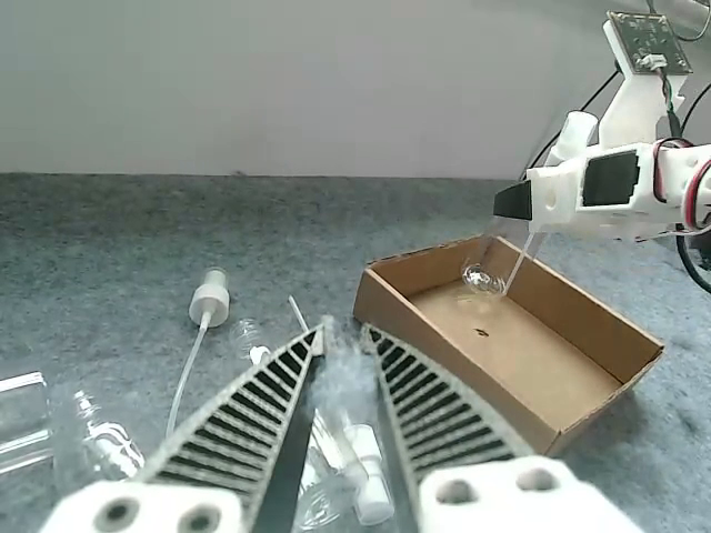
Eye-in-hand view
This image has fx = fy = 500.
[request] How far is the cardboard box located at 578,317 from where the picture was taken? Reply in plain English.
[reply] The z-distance from the camera to the cardboard box located at 578,317 is 38.5 cm.
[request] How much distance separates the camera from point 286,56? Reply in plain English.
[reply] From where the picture was taken, point 286,56 is about 45.2 cm away.
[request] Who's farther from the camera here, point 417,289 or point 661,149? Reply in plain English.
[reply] Ranking point 417,289 and point 661,149 by depth, the farther comes out as point 417,289.
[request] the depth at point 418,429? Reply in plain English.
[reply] Along the camera's viewing axis, point 418,429 is 9.4 cm out.
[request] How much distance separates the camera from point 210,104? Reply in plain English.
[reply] The scene depth at point 210,104 is 44.7 cm.
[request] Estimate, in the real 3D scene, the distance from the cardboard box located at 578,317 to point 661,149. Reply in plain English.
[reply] Straight-line distance, the cardboard box located at 578,317 to point 661,149: 18.5 cm.
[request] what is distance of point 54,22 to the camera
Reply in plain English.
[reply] The distance between the lens and point 54,22 is 36.0 cm.
